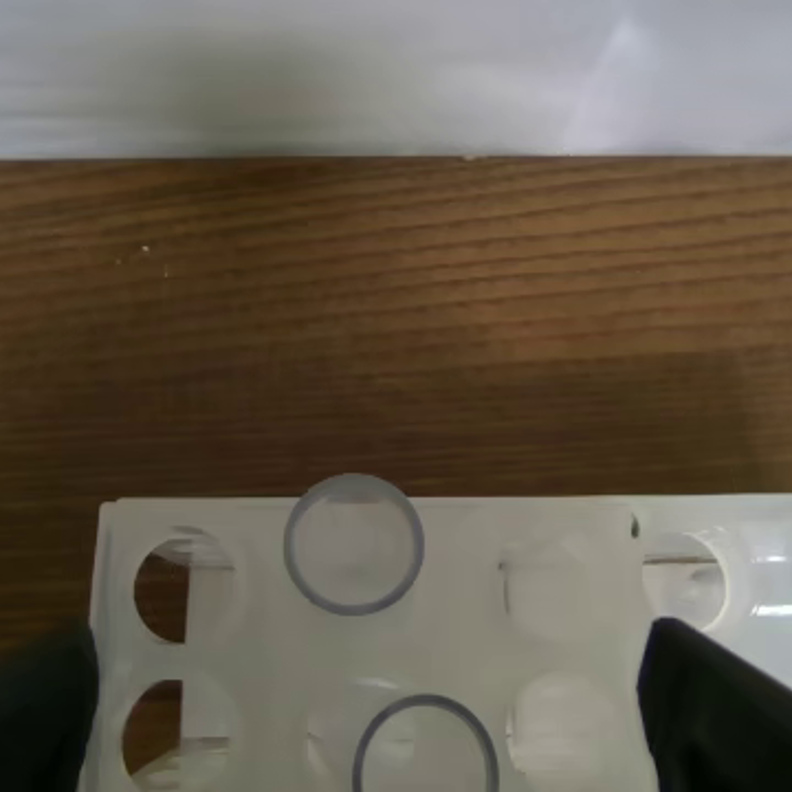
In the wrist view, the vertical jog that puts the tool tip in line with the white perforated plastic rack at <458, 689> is 1.0 inches down.
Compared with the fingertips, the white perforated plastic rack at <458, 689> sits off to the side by 0.6 inches to the right.
